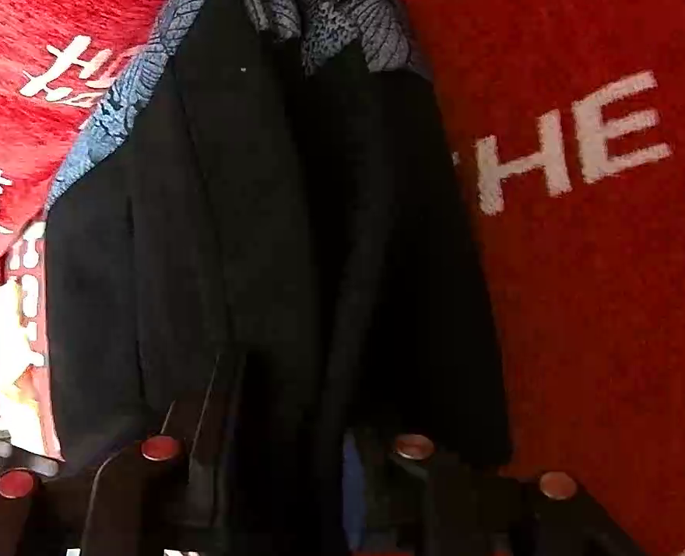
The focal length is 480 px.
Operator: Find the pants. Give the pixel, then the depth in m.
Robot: (266, 212), 0.124 m
